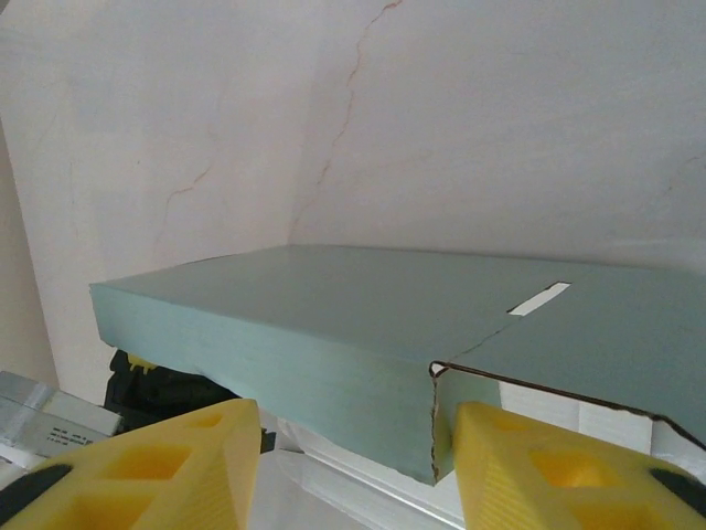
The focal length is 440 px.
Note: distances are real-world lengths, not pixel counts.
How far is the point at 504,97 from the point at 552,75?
0.022 meters

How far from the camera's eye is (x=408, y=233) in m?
0.248

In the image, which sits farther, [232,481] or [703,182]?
[703,182]

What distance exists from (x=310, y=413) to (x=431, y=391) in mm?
41

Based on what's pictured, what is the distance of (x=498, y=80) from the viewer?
20.5 cm

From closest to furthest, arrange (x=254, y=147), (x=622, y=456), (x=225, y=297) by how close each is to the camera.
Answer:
1. (x=622, y=456)
2. (x=225, y=297)
3. (x=254, y=147)

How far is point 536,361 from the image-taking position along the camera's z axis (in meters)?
0.093

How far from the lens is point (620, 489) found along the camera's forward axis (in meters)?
0.060

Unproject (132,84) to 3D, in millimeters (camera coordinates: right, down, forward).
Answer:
(-202, -167, 399)

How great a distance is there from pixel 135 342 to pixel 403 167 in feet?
0.531

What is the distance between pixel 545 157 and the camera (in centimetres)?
19.8

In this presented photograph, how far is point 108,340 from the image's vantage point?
20.9 centimetres

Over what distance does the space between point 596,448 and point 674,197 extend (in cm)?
14.7

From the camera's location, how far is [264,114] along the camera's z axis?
0.992 ft

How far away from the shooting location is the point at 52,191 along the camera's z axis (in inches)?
21.92

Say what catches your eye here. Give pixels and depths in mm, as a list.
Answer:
- green side wall (331, 364): 108 mm

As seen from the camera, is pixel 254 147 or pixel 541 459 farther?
pixel 254 147

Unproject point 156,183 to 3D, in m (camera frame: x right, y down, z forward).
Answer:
(-0.181, -0.075, 0.401)
